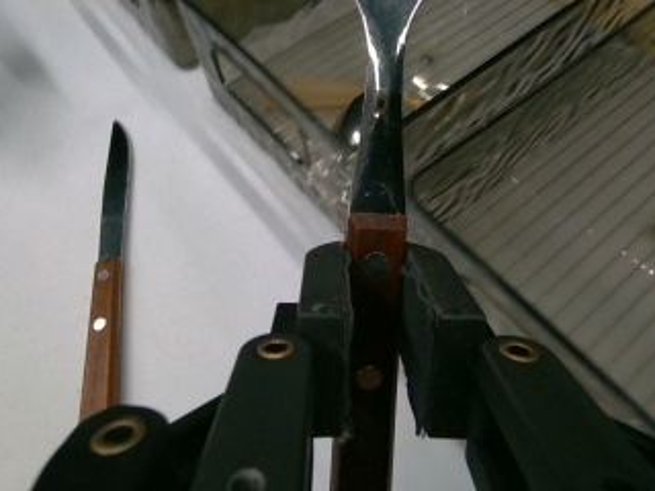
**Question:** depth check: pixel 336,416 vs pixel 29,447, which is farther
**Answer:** Pixel 29,447

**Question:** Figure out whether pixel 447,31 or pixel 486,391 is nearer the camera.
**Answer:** Pixel 486,391

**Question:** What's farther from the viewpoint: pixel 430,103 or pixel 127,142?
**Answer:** Pixel 127,142

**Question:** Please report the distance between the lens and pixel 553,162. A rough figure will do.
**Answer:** 254 mm

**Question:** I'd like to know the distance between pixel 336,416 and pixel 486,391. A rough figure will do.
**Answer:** 24 mm

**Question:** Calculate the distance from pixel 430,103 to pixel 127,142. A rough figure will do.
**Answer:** 196 mm

